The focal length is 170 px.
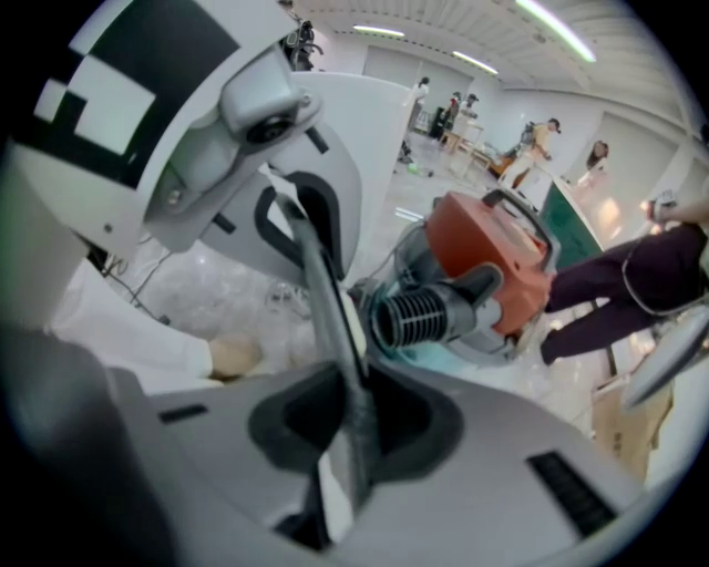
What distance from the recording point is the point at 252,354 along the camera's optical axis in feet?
1.272

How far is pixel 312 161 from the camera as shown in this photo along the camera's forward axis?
0.098 metres

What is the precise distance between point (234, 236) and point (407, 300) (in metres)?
0.145

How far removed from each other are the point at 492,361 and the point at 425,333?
6.28 inches

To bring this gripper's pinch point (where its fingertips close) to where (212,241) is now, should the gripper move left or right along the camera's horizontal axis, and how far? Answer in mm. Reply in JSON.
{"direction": "left", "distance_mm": 100}

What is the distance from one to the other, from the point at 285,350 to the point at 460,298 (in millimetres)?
483

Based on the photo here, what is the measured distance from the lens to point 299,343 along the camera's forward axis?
1.537ft

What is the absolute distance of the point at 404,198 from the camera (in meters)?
1.101

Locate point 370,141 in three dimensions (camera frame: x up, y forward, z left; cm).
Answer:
(37.1, 37.6, -3.1)

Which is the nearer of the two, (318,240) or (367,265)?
(318,240)

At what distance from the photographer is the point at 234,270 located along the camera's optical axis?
0.560m

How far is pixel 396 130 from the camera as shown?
356mm

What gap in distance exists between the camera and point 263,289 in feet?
1.777

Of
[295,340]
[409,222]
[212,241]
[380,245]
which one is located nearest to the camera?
[212,241]

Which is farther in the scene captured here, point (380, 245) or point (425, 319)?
point (380, 245)

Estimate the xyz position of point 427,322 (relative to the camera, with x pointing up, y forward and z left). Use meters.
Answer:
(-0.039, 0.136, -0.059)

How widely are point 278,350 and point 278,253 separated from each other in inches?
17.55

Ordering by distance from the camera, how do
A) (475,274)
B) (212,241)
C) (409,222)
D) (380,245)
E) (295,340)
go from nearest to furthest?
(212,241)
(475,274)
(295,340)
(380,245)
(409,222)

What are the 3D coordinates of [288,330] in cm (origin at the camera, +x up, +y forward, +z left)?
(-16.6, 48.4, 22.0)

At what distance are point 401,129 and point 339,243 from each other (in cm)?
46.5

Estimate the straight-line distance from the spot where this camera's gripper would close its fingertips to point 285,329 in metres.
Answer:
0.453

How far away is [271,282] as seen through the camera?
556 mm

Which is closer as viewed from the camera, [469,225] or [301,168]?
[301,168]

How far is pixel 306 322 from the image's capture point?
0.506 metres

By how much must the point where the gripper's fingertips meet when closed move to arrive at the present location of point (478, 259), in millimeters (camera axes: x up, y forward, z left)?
(72, 50, -135)

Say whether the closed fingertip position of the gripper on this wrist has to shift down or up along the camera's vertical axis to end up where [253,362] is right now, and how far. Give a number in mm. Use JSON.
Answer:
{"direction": "down", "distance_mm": 184}

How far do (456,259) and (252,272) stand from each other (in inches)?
25.70
